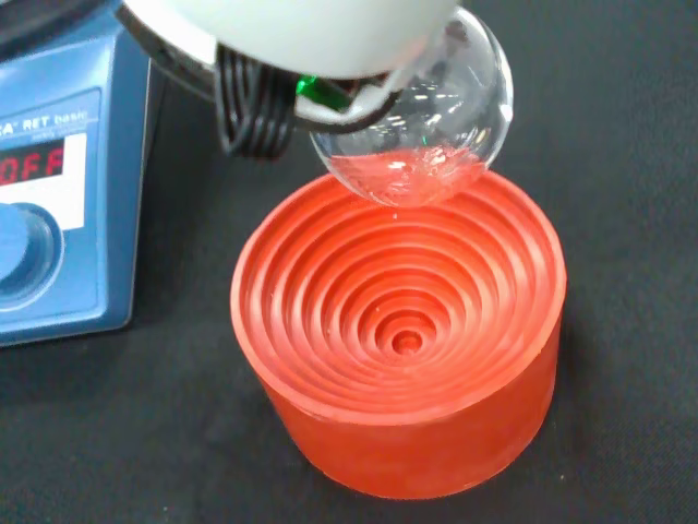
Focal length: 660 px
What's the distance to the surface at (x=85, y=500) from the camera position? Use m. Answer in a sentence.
The surface at (x=85, y=500) is at a depth of 0.214 m.
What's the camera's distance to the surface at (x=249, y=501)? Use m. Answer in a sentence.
The camera is separated from the surface at (x=249, y=501) by 0.204 m.
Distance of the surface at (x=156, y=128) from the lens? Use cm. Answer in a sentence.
In this image, the depth of the surface at (x=156, y=128) is roughly 32.9 cm.
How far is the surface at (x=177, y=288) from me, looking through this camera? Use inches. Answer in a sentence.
Measured from the camera, the surface at (x=177, y=288) is 10.3 in away.
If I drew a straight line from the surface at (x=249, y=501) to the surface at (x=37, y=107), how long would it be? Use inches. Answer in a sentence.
The distance of the surface at (x=249, y=501) from the surface at (x=37, y=107) is about 6.9 in.
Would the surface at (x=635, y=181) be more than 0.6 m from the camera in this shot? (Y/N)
N
